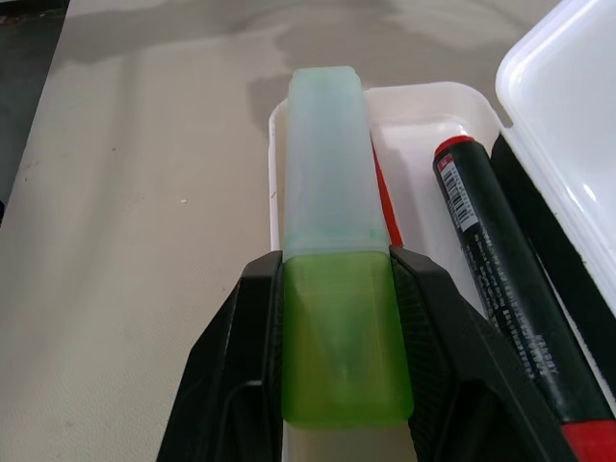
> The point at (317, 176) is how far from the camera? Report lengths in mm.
~103 millimetres
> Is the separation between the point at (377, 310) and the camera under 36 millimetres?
no
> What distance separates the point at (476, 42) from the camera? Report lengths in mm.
~198 millimetres
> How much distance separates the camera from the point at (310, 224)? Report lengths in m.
~0.09 metres
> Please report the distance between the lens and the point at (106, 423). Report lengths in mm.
~111 millimetres
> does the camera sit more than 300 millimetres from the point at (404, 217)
no
